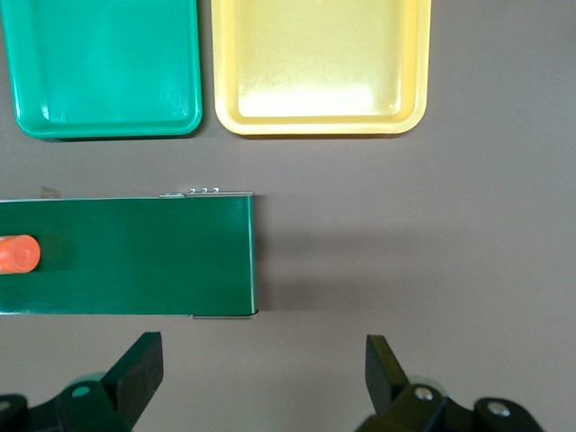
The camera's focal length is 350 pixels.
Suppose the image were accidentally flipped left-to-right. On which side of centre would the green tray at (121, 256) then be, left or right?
Right.
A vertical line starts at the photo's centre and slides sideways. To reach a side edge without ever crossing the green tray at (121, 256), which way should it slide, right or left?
Right.
